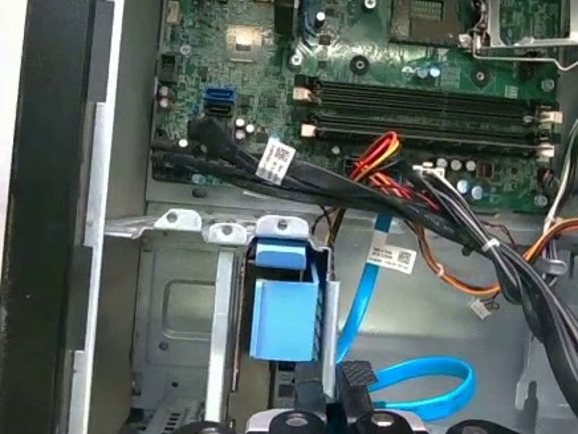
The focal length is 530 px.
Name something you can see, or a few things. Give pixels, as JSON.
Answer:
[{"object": "black cable bundles", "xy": [513, 258]}]

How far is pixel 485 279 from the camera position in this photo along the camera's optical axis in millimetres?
335

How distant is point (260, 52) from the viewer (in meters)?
0.313

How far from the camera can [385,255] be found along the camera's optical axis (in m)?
0.280

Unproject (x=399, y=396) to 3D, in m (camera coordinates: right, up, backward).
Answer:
(0.070, -0.113, -0.340)

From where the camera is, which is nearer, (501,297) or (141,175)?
(141,175)

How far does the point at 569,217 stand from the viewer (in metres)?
0.333

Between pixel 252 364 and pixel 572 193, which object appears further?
pixel 572 193

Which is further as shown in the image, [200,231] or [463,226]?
[463,226]

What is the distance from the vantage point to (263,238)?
0.591 feet

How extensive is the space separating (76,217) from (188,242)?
17.0cm

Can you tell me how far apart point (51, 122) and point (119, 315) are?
0.157 metres

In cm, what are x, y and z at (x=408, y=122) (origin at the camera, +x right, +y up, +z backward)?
(7.1, 5.6, -30.9)

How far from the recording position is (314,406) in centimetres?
13.7

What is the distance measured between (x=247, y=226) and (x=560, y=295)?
0.203m

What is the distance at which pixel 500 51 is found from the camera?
31.2 cm

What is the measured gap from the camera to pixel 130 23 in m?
0.245

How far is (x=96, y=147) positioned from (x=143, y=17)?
13.6 cm
